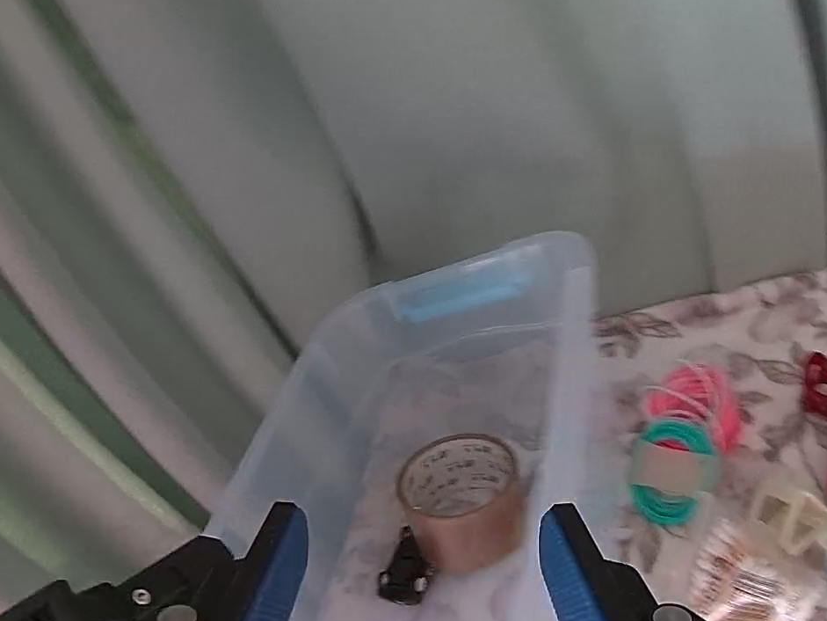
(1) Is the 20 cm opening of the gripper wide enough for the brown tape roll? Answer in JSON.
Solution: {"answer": true}
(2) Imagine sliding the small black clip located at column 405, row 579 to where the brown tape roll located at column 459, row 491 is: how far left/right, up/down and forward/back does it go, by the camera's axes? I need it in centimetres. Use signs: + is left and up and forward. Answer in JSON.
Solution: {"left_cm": -3.7, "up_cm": 6.6, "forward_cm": -0.5}
